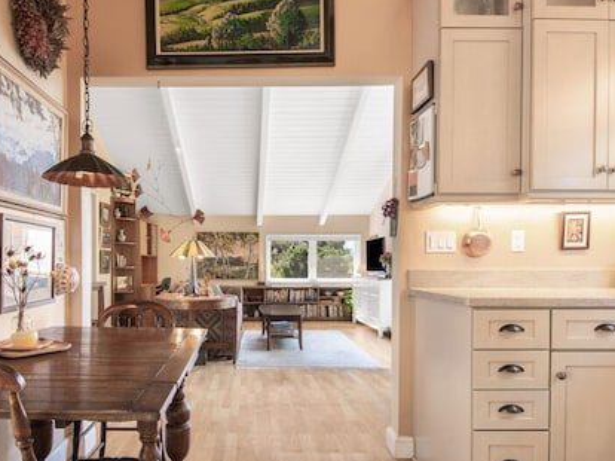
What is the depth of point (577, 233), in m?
2.479
